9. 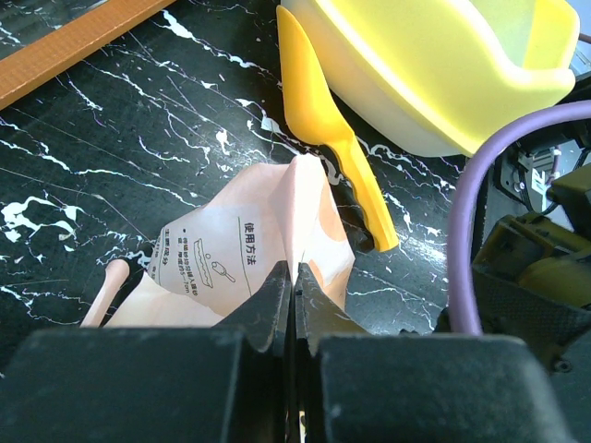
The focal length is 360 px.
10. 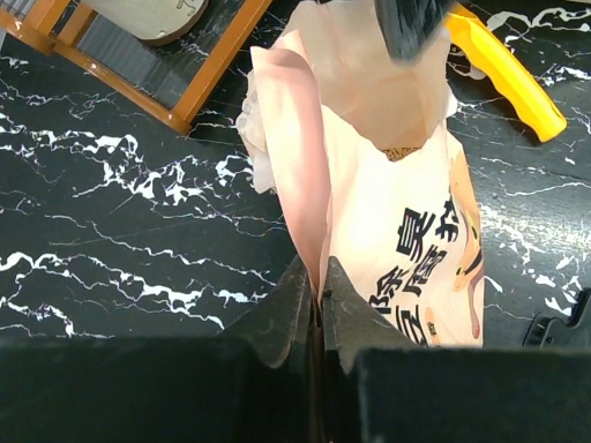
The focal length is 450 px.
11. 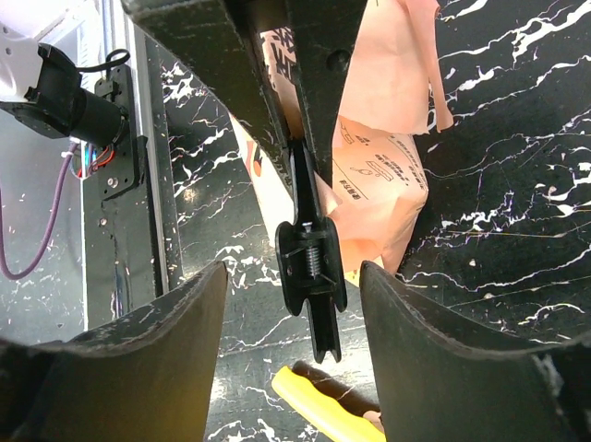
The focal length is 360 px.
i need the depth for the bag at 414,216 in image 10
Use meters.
0.185
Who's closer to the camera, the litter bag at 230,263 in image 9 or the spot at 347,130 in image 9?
litter bag at 230,263 in image 9
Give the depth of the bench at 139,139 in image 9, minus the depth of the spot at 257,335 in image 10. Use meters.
0.184
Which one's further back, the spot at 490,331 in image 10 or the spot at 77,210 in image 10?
spot at 77,210 in image 10
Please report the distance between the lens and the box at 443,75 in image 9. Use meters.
0.281
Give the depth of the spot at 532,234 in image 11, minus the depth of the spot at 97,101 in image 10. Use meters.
-0.221
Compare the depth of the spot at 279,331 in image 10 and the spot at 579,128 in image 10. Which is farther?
spot at 579,128 in image 10
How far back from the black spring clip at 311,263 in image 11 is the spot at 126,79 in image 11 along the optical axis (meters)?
0.368
